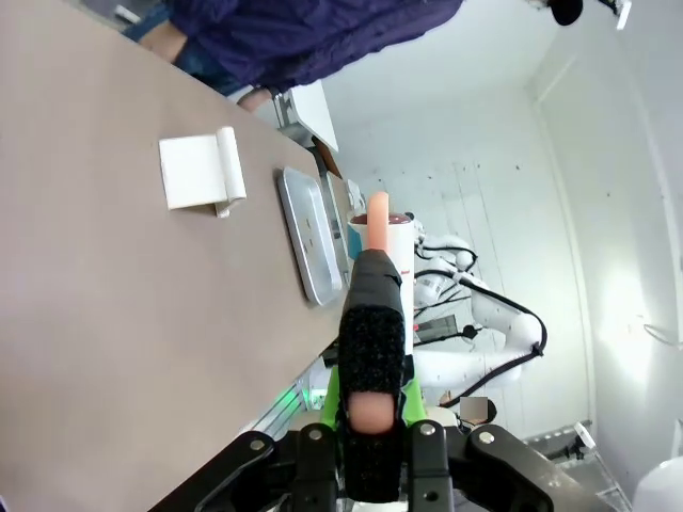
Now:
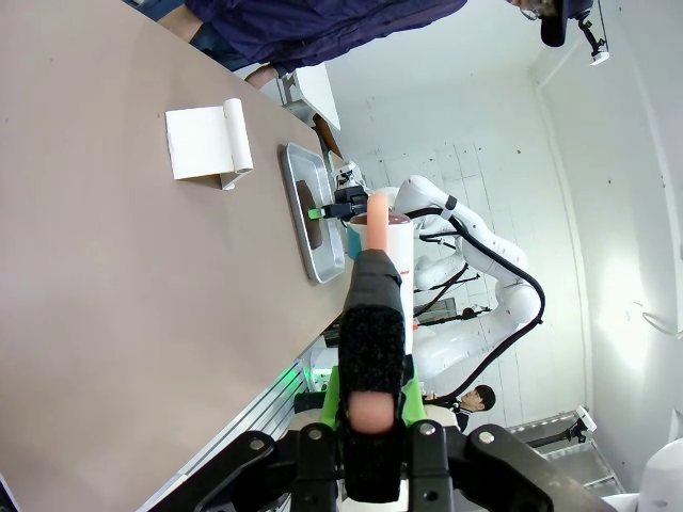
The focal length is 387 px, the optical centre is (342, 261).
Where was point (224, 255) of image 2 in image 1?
[219, 282]
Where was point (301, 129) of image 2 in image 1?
[297, 152]
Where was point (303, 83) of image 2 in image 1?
[299, 105]
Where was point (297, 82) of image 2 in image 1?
[293, 105]
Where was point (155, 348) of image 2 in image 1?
[151, 376]
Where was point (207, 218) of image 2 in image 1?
[202, 245]
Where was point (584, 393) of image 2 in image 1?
[587, 405]
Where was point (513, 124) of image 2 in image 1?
[511, 139]
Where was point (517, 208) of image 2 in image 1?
[516, 224]
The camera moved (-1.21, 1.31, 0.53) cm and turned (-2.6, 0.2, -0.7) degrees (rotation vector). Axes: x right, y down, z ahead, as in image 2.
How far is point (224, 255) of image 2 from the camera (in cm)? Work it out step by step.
Match in image 1: (219, 282)
Lens distortion: small
With the camera's turn undone = (219, 282) rotated by (2.6, -0.2, 0.7) degrees = (218, 263)
Parallax in y = 263 − 255 = 8 px, too small to triangulate
Depth by eye ≈ 57.4 cm
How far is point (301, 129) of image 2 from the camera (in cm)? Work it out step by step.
Match in image 1: (297, 152)
Lens distortion: small
With the camera's turn undone = (297, 152) rotated by (2.6, -0.2, 0.7) degrees = (296, 132)
Parallax in x = 296 − 301 = -5 px, too small to triangulate
Depth by eye ≈ 113.5 cm
